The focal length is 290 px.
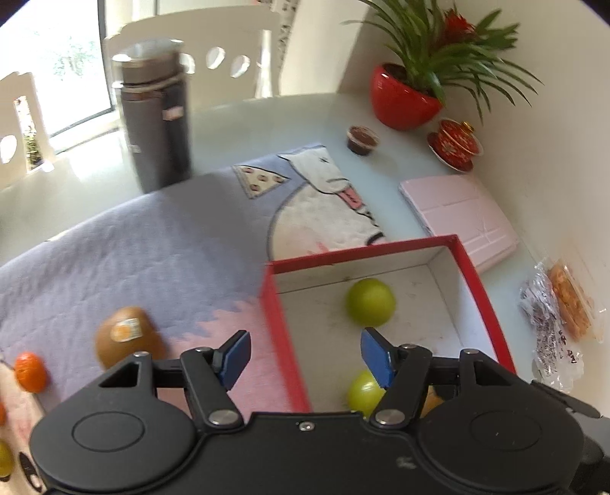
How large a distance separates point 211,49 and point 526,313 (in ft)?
2.54

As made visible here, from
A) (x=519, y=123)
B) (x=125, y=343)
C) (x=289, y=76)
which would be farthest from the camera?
(x=289, y=76)

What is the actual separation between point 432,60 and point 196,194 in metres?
0.45

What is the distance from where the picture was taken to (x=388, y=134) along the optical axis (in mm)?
510

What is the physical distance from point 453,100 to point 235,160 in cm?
49.6

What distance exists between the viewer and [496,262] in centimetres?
40.8

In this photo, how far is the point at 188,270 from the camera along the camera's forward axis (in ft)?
0.88

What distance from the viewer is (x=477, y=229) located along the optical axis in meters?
0.42

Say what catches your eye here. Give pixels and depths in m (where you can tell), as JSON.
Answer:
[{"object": "quilted mat", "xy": [145, 244], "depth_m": 0.265}, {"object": "dark flask", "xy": [154, 114], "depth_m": 0.220}, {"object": "small orange", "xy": [31, 371]}, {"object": "crinkled plastic bag", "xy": [557, 324]}]

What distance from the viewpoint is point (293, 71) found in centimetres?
63.3

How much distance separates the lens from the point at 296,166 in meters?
0.34

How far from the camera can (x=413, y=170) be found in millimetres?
472

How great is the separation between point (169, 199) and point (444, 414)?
31.9 centimetres

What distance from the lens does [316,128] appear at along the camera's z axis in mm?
461

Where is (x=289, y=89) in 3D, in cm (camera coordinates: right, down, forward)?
(-4.4, -49.5, 68.4)

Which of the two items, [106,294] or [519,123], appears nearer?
[106,294]

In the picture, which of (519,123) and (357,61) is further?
(357,61)

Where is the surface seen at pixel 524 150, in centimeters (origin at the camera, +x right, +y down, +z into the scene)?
(43.8, -23.2, 40.6)
